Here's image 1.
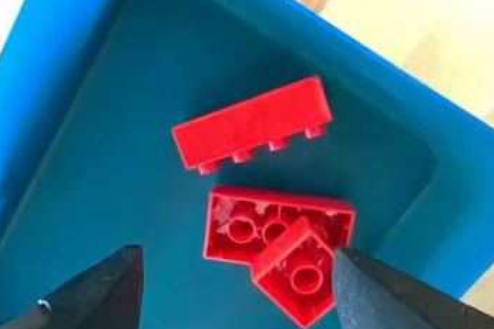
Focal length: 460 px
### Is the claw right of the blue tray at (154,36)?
yes

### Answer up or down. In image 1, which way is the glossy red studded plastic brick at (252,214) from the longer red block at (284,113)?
down

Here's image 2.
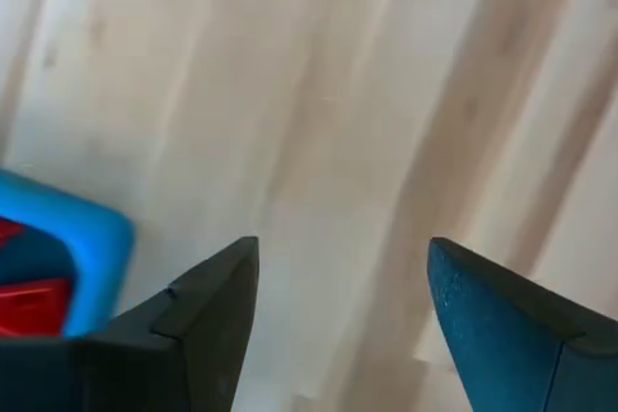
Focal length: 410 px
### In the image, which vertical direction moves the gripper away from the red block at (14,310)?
up

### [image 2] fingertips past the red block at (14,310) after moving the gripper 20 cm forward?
yes

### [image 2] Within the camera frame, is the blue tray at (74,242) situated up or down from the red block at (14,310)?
up

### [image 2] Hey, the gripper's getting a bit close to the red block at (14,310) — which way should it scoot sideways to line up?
left

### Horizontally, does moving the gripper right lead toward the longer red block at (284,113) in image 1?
yes

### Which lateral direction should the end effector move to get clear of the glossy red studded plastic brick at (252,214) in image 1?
left

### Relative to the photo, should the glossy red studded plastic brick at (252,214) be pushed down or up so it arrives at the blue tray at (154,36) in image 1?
up

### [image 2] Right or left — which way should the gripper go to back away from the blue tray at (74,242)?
right

